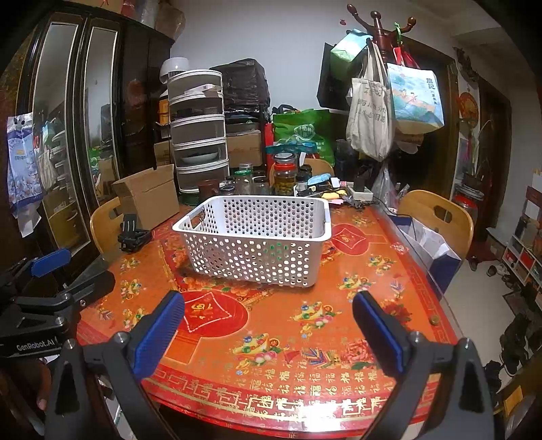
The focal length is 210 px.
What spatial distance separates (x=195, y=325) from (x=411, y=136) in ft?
3.69

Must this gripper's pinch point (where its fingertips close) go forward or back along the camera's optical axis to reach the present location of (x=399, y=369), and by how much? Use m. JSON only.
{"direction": "back", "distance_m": 0.076}

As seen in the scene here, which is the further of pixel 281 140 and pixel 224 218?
pixel 281 140

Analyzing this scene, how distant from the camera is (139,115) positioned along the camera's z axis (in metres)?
1.00

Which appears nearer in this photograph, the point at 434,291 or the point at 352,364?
the point at 352,364

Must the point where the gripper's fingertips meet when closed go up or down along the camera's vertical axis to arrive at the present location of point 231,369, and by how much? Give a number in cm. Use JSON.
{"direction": "down", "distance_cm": 16.4}

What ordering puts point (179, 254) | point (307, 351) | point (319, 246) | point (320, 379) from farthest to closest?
point (179, 254), point (319, 246), point (307, 351), point (320, 379)

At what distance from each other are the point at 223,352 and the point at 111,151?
5.788ft

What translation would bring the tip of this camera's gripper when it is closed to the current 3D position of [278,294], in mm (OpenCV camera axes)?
(18, 84, 263)

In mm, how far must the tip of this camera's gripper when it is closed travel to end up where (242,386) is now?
207

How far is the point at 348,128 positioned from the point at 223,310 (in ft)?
3.15

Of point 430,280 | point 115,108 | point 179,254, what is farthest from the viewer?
point 115,108

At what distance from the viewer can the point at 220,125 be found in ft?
2.51

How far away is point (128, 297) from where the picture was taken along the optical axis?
379mm

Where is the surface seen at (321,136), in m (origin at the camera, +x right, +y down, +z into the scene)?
(0.331, -0.595, 1.168)

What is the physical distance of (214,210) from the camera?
547 millimetres

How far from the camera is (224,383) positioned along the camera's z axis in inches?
9.17

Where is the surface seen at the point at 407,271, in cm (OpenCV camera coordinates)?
(33.1, 9.2, 41.2)

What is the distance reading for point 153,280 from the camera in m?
0.43

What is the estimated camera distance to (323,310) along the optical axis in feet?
1.14

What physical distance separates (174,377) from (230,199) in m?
0.44

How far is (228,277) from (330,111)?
1.32 m

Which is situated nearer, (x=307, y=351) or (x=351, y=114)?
(x=307, y=351)

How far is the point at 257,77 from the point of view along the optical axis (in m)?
1.01

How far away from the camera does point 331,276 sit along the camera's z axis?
0.43 m

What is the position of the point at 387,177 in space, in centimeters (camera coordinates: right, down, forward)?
(59.6, -27.7, 89.6)

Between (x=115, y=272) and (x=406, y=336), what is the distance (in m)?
0.62
